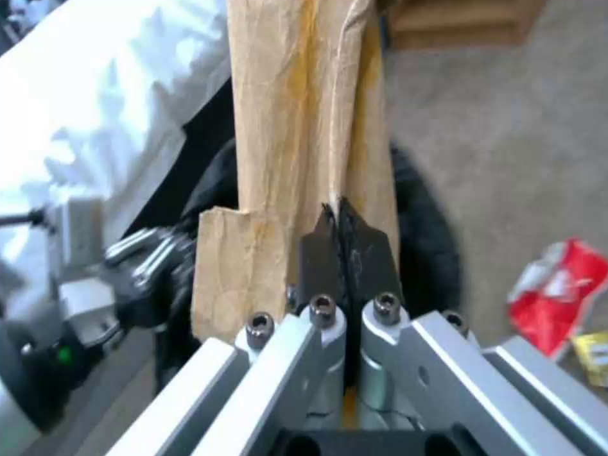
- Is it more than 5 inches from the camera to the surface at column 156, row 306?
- Yes.
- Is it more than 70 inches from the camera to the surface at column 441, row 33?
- No.
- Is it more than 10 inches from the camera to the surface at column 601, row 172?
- Yes.
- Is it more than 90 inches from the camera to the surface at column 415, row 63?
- No.
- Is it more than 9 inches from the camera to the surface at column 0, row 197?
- Yes.
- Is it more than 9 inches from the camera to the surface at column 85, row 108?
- Yes.
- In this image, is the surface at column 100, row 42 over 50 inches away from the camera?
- No.
